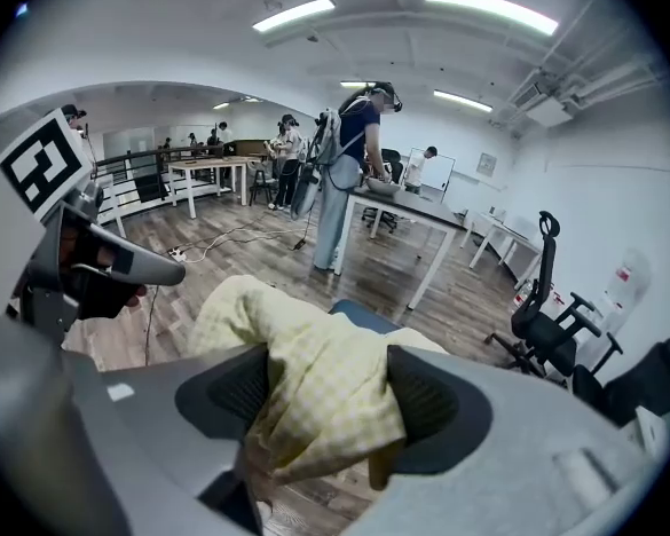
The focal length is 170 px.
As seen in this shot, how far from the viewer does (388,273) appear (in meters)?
1.667

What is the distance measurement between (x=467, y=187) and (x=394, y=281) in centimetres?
396.0

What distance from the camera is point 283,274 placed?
1.368 meters

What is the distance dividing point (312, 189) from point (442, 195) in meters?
4.118

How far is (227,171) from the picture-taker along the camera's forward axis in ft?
11.067

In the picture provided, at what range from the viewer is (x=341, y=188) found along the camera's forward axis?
114.5cm

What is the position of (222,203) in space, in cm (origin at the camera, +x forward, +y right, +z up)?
(247.3, -187.8, 107.6)

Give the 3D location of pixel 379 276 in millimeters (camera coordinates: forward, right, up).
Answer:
(1589, 417, -81)

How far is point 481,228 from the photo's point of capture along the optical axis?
92.75 inches

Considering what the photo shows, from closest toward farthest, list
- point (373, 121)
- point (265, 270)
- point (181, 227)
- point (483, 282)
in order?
point (373, 121), point (265, 270), point (181, 227), point (483, 282)

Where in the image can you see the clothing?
(259, 315)

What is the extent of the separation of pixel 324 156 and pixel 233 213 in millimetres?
1797

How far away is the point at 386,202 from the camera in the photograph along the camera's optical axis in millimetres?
1053

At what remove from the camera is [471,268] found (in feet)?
6.987

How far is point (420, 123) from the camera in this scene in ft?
10.642

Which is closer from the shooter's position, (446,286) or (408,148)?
(446,286)

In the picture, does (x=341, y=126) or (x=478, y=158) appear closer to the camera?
(x=341, y=126)

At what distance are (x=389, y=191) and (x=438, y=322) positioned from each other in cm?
108.8
